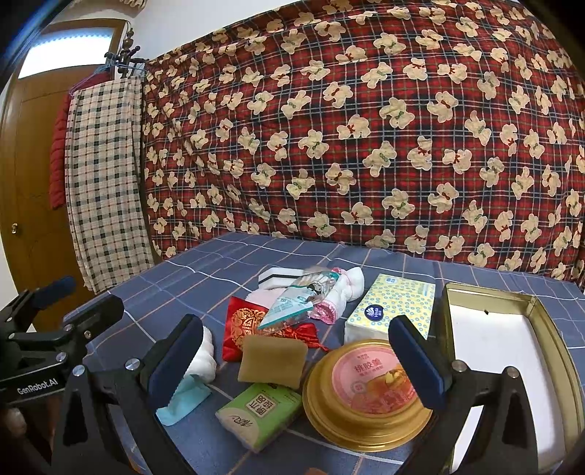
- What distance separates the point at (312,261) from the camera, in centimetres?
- Approximately 48.9 cm
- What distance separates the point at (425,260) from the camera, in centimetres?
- Approximately 47.1 cm
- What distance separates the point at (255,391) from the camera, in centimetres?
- Approximately 17.5 cm
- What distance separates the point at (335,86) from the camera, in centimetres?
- Approximately 41.5 cm
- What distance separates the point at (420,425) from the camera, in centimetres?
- Approximately 11.5 cm
